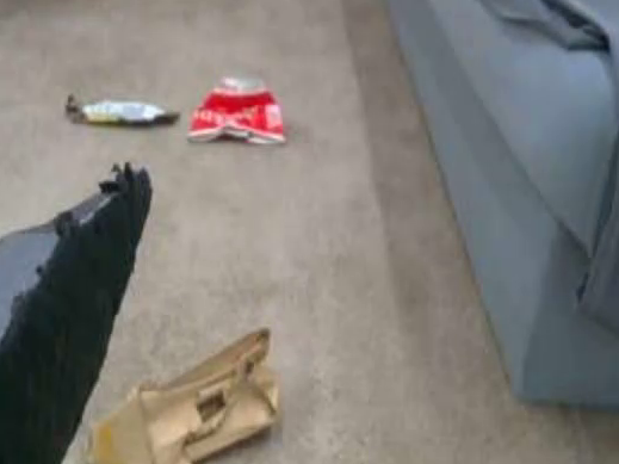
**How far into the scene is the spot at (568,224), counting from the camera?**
I'd say 50.2 cm.

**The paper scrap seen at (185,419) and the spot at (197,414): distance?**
They're about 1.2 cm apart.

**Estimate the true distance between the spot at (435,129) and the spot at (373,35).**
Somewhere around 55.0 cm.

